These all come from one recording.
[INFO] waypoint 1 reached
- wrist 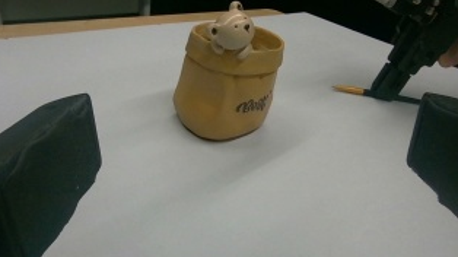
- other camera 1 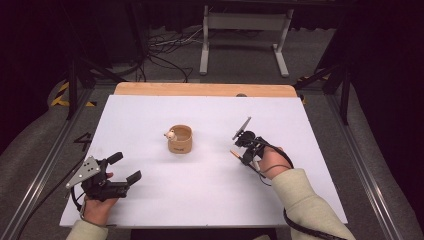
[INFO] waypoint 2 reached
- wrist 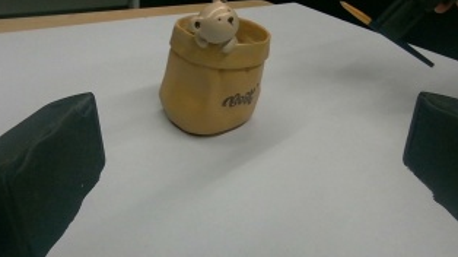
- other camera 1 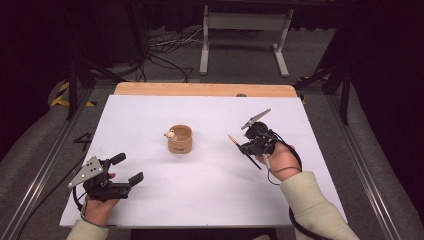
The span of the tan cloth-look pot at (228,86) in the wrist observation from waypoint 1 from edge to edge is 7.5 cm.
